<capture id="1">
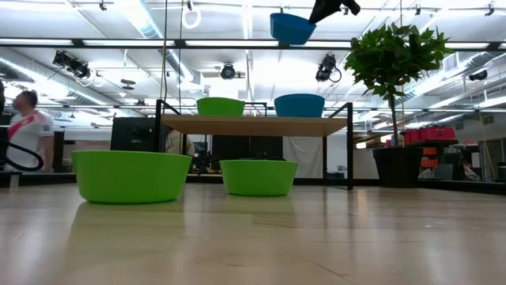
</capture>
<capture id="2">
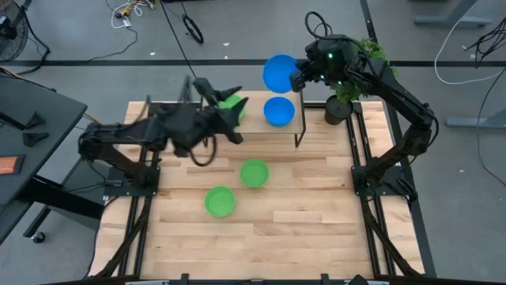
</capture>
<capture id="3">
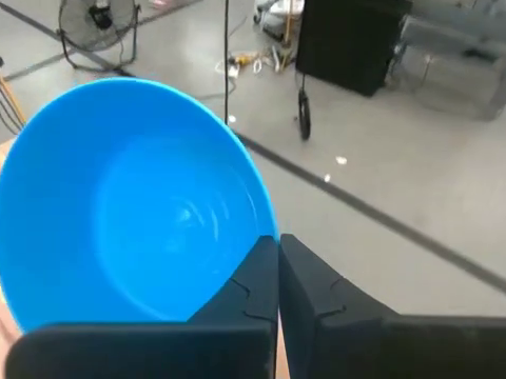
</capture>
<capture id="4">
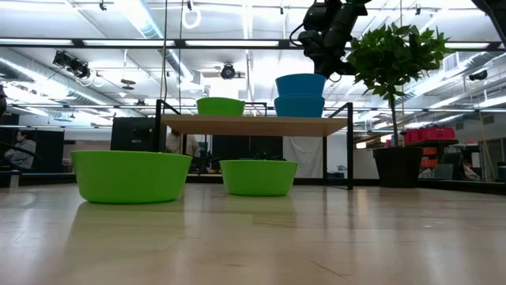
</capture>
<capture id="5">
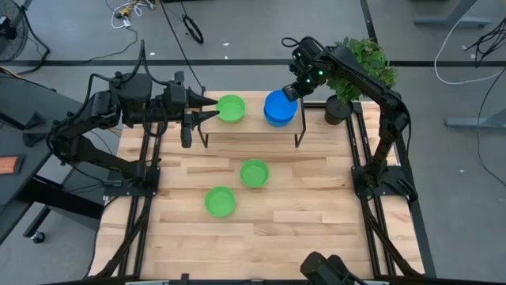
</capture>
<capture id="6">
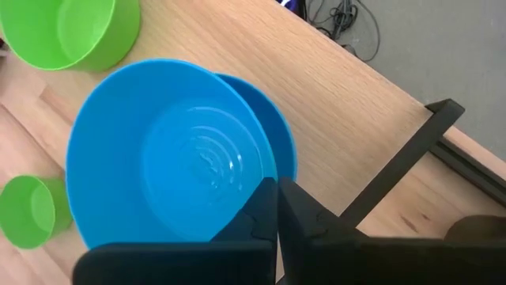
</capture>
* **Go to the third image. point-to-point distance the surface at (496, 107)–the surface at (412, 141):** 2.2 feet.
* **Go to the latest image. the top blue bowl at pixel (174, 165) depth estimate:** 0.5 feet.
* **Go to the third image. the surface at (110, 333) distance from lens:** 0.1 feet.
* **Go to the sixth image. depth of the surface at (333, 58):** 0.7 feet.
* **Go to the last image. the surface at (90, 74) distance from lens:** 0.8 feet.
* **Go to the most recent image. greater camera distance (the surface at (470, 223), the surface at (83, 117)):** The surface at (470, 223).
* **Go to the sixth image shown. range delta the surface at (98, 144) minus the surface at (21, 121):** -1.0 feet.
